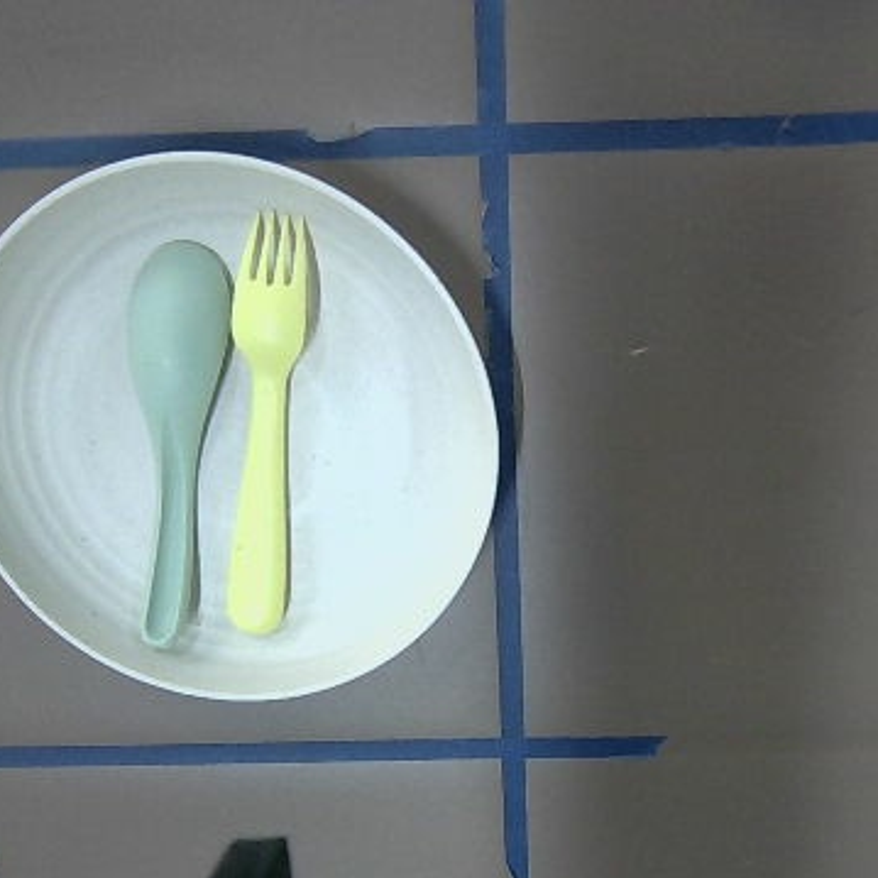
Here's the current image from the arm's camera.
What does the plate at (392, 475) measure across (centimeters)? ~19.9 centimeters.
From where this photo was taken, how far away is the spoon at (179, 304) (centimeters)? ~40.2 centimeters.
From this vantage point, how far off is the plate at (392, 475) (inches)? ~17.1 inches.
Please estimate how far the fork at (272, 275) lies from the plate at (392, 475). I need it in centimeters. ~8.4 centimeters.
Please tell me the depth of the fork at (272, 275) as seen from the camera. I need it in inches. ~15.8 inches.
